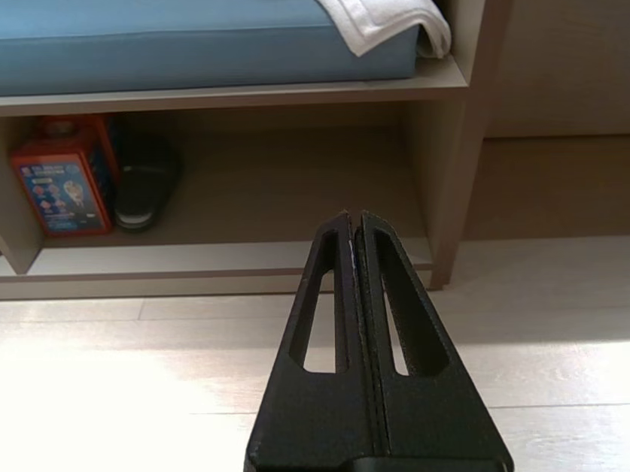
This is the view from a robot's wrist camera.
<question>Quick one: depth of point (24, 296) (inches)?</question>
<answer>38.4 in.</answer>
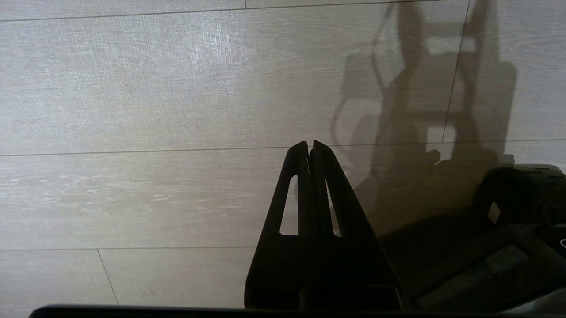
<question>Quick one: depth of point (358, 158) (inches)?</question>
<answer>18.1 in.</answer>
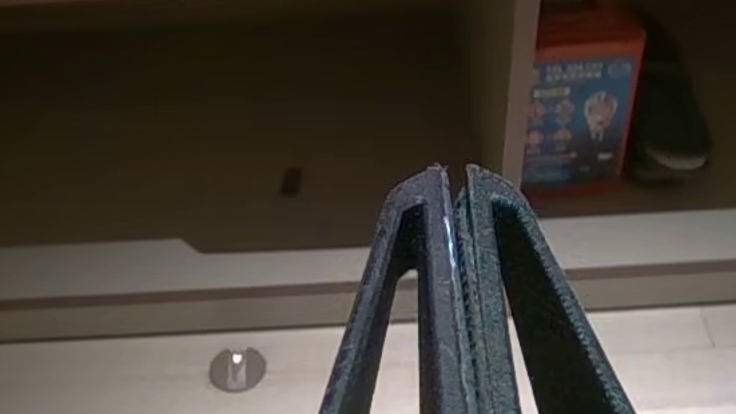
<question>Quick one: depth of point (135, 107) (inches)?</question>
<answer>43.7 in.</answer>
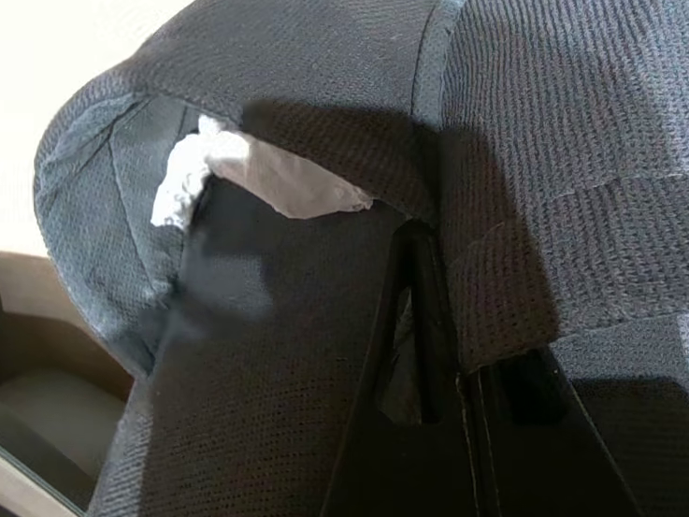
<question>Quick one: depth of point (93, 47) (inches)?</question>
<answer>16.2 in.</answer>
